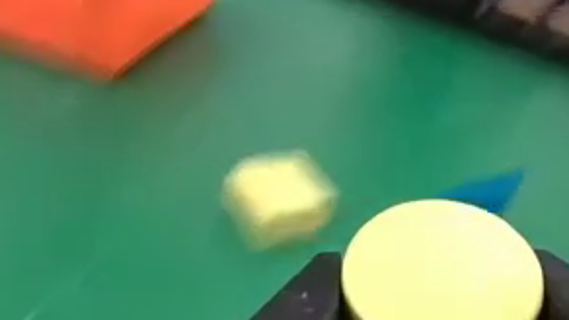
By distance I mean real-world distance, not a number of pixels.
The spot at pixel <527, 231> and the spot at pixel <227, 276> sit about 14.9 cm from each other.
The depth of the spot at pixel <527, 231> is 29.0 cm.
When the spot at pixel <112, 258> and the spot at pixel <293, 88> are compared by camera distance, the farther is the spot at pixel <293, 88>.
